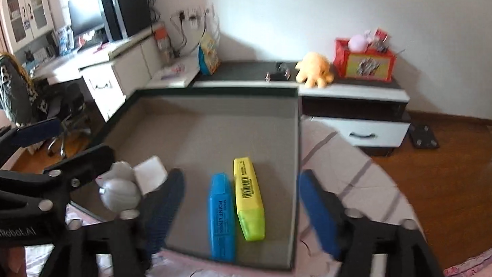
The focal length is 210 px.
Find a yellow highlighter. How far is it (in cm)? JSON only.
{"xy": [250, 211], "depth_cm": 19.1}
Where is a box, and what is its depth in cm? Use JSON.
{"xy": [371, 64], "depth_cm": 93.7}
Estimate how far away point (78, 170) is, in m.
0.090
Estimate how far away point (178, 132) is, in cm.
32.4
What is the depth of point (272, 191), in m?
0.224
